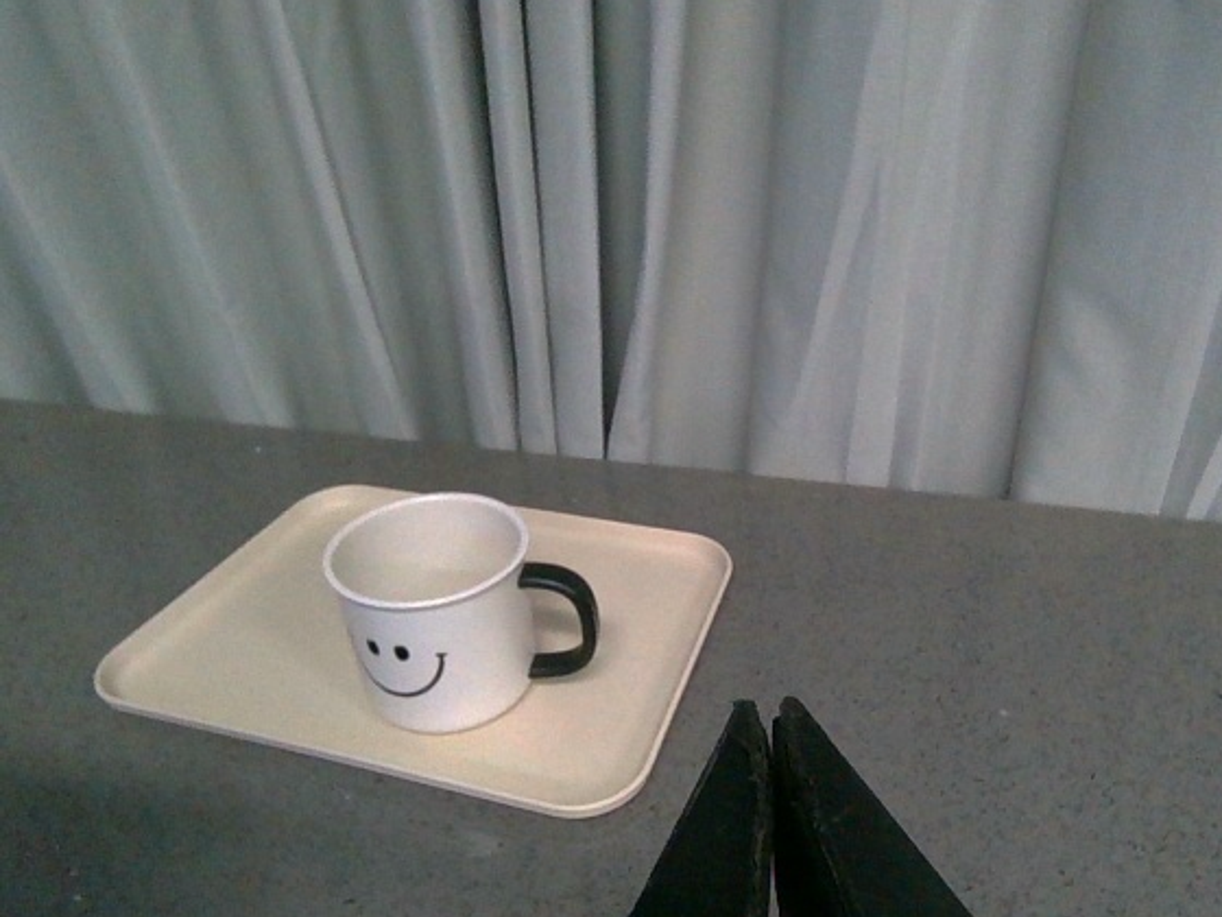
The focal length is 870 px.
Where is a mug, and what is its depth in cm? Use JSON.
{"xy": [428, 573], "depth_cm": 47.4}
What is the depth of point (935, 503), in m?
0.641
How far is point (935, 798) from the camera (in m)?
0.400
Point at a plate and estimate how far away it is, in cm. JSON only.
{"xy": [245, 660], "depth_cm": 48.5}
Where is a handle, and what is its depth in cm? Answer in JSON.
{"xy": [540, 575], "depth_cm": 42.0}
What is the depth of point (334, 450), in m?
0.722
